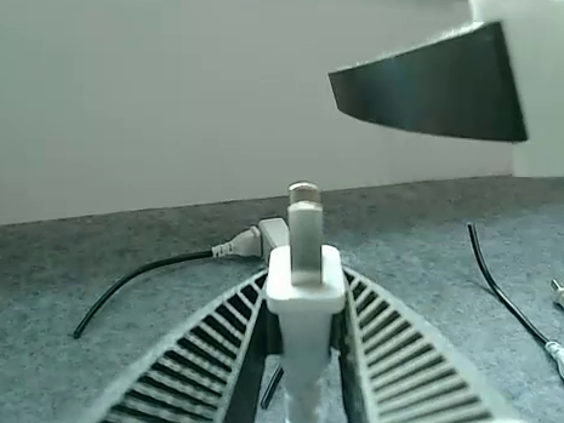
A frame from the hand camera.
> Let me know the depth of the point at [262, 148].
53 centimeters
> Which of these two is further from the camera: the point at [278, 310], the point at [353, 147]?
the point at [353, 147]
> Would you say the point at [163, 23] lies more than 60 centimeters from where the camera is?
no
> what depth is the point at [126, 59] at
44 centimeters
> From this vantage point, how far off is the point at [382, 47]?
54 centimeters
